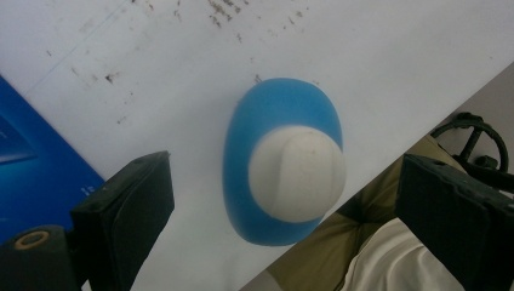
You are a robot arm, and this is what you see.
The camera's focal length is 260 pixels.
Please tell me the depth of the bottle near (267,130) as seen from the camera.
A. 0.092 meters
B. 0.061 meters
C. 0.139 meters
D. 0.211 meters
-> A
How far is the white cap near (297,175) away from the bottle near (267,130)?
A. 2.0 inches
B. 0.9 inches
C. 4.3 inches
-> B
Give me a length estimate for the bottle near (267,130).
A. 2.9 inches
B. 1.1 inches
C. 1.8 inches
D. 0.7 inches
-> A
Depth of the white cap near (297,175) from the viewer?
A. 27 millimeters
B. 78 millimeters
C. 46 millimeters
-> B
